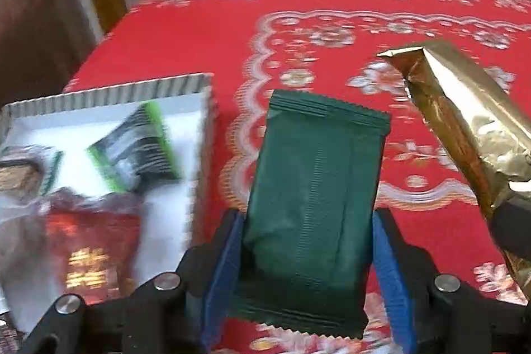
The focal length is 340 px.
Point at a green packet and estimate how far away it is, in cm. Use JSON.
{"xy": [307, 230], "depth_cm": 11.3}
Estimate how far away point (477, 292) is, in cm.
7.0
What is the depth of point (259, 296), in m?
0.102
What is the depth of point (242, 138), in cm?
25.5
